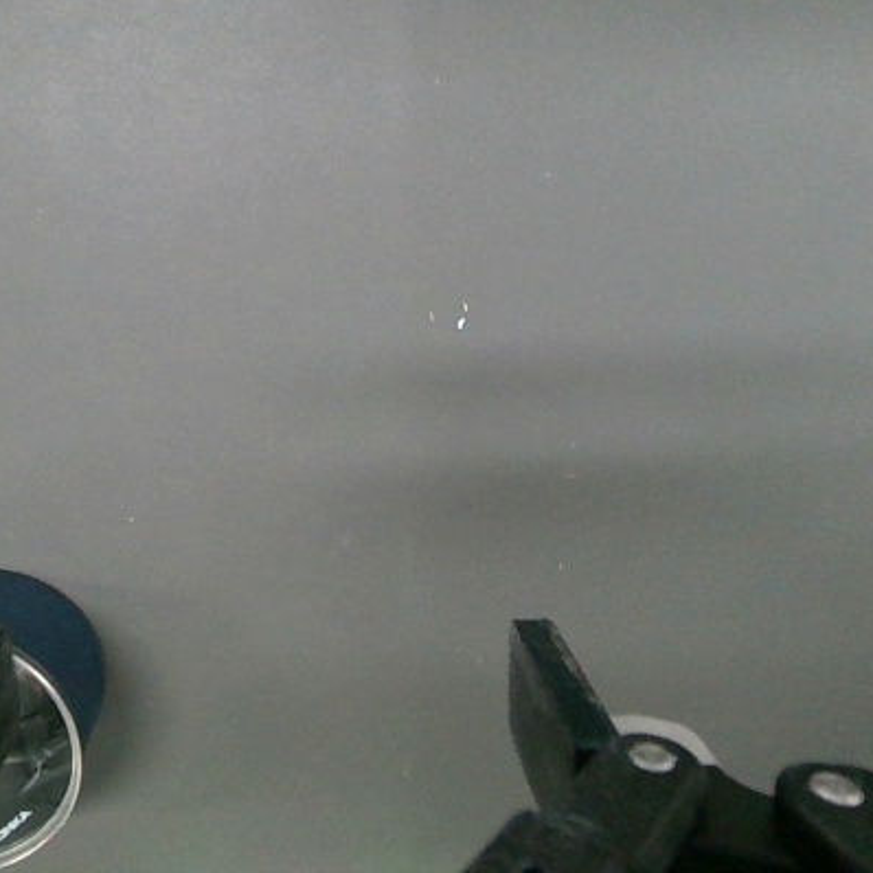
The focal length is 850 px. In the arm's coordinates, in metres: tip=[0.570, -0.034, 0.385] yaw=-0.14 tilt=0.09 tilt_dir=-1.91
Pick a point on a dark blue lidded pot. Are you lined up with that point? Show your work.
Dark blue lidded pot: pixel (53, 630)
Where the gripper would land: (313, 345)
Offset right in the picture: about -0.171 m
Offset up in the picture: about -0.180 m
Picture right, in the arm's axes = (cos(yaw), sin(yaw)) = (cos(-0.14), sin(-0.14)) = (0.990, -0.140)
Picture up, in the arm's axes = (-sin(yaw), cos(yaw)) = (0.140, 0.990)
Move = offset right * picture right + offset up * picture up = -0.171 * (0.990, -0.140) + (-0.180) * (0.140, 0.990) = (-0.194, -0.154) m
Goal = tip + move = (0.570, -0.034) + (-0.194, -0.154) = (0.376, -0.188) m
Length of the move = sqrt((-0.194)^2 + (-0.154)^2) = 0.248 m
Lined up (within 0.02 m)? 0.248 >= 0.02, so no
